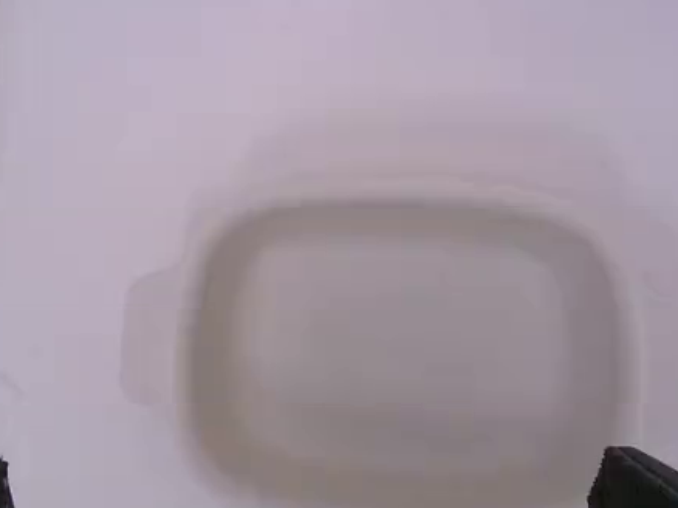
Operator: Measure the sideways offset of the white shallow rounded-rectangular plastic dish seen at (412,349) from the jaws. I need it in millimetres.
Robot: About 51 mm right.
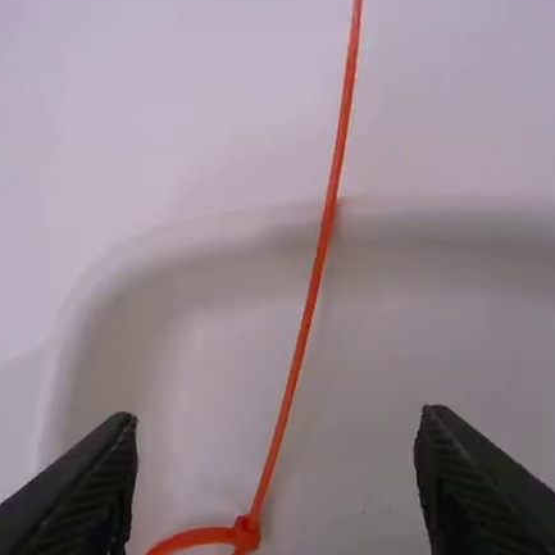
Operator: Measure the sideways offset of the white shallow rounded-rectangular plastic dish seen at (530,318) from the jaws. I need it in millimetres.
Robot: About 81 mm right.
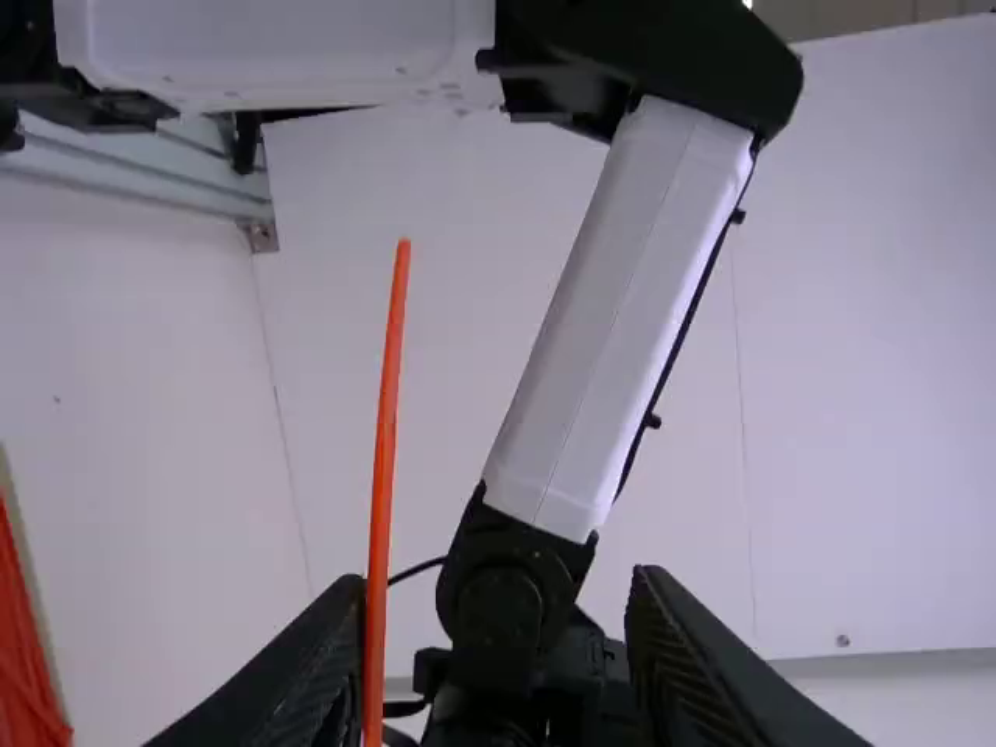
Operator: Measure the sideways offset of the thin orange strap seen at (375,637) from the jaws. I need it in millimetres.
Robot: About 20 mm left.
